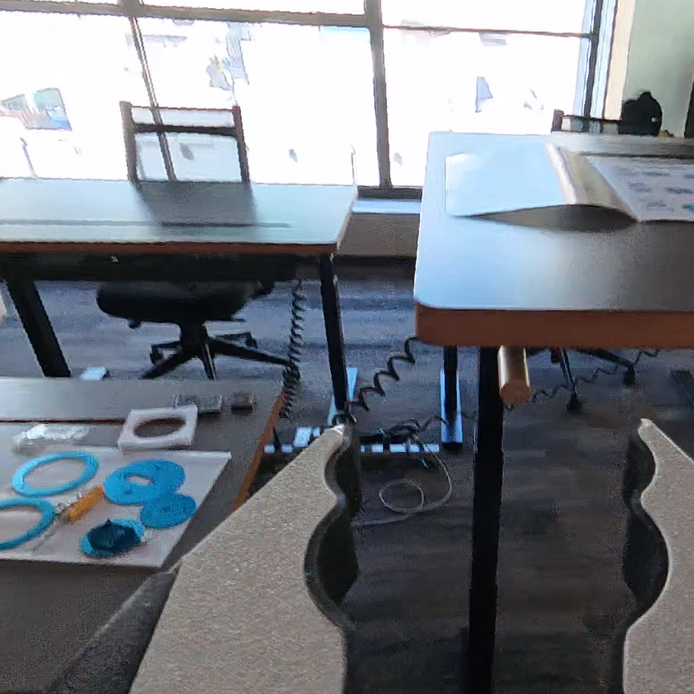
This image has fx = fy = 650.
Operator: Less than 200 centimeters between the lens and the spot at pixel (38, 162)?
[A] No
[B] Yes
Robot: A
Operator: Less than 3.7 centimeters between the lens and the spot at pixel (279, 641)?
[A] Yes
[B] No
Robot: B
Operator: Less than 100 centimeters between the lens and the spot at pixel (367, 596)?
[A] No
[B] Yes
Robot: A
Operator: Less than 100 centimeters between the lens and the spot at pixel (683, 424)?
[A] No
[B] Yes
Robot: A
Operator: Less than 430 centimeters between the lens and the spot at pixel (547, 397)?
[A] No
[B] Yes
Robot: B
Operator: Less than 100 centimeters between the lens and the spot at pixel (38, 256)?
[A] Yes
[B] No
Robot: B
